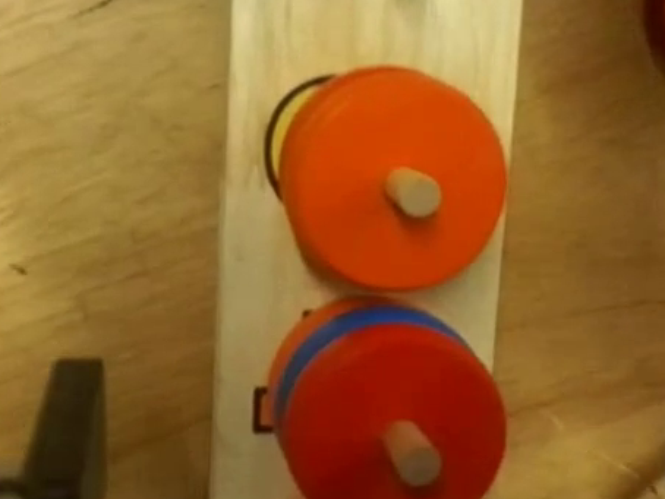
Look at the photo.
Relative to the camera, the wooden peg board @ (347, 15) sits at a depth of 192 millimeters.
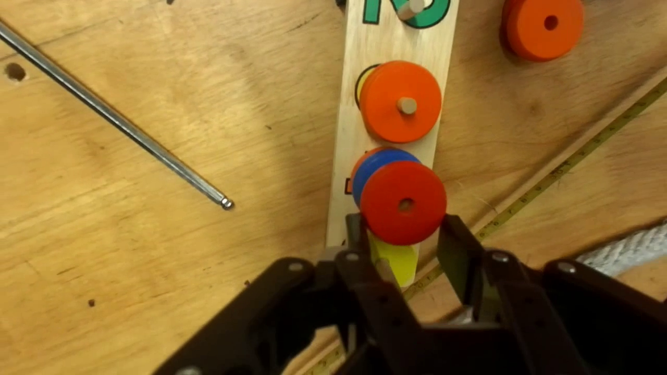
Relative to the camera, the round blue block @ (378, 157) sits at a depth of 179 millimeters.
